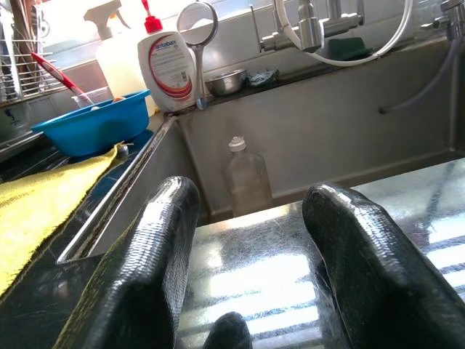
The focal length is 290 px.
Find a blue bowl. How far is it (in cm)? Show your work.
Position in the image: (81, 132)
Endpoints: (52, 141), (147, 113)
Size in pixels = √((147 - 52)² + (141 - 113)²) = 99 px
Physical size ≈ 13.4 cm
Depth = focal length · physical size / size in pixels = 290 · 13.4 / 99 = 39.3 cm
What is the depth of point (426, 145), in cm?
61.3
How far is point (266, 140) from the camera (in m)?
0.594
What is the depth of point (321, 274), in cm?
10.2
